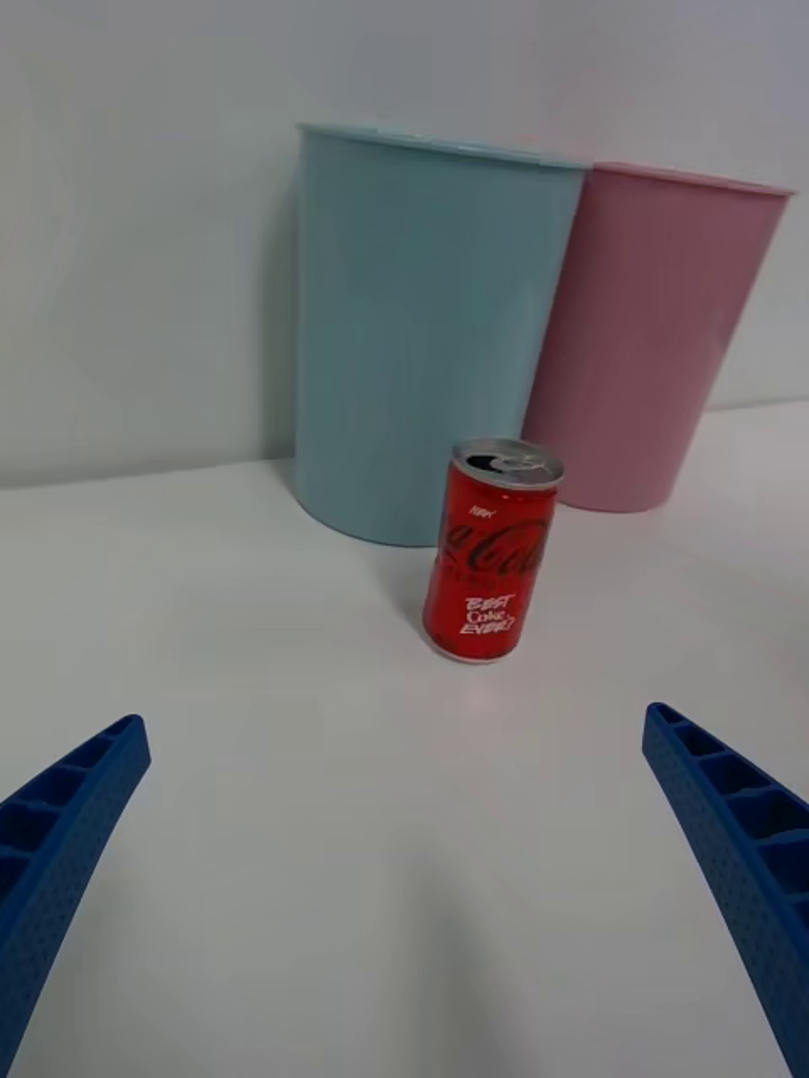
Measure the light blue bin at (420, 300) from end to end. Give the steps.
Real size ≈ 22.0 cm
Endpoints: (387, 543), (444, 144)
Size in the image = √((444 − 387)² + (543 − 144)²) = 403 px
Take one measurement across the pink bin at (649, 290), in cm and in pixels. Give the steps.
Real size ≈ 22.2 cm
Endpoints: (601, 509), (691, 175)
Size in the image = √((691 − 601)² + (509 − 175)²) = 346 px
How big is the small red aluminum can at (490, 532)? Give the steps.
Real size ≈ 11.1 cm
Endpoints: (458, 660), (513, 441)
Size in the image = √((513 − 458)² + (660 − 441)²) = 226 px
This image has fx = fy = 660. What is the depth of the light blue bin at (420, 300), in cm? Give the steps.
Distance from the camera = focal length × real size / size in the image = 660 × 22.0 / 403 = 36.0 cm
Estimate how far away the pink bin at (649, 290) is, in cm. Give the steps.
Distance from the camera = focal length × real size / size in the image = 660 × 22.2 / 346 = 42.3 cm
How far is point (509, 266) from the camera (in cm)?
34.2
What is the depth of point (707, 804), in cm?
11.2
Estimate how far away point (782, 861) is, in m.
0.101
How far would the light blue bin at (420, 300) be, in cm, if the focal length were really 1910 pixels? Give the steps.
Distance from the camera = focal length × real size / size in the image = 1910 × 22.0 / 403 = 104.3 cm
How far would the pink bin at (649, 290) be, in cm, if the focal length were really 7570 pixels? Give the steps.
Distance from the camera = focal length × real size / size in the image = 7570 × 22.2 / 346 = 485.7 cm
